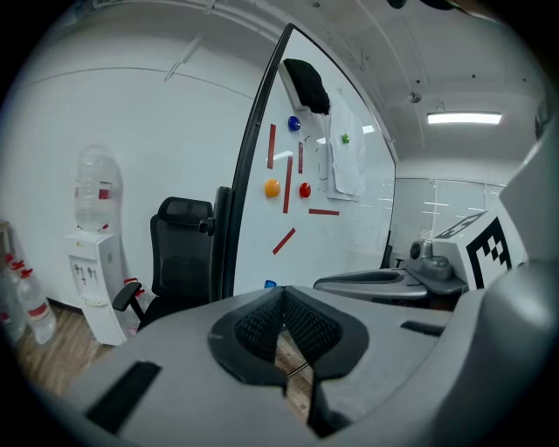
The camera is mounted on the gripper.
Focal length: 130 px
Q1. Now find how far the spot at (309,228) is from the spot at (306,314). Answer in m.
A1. approx 0.224 m

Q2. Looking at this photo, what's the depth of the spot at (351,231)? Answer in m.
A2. It's roughly 0.426 m from the lens.

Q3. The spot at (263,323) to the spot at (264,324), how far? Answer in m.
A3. About 0.002 m.

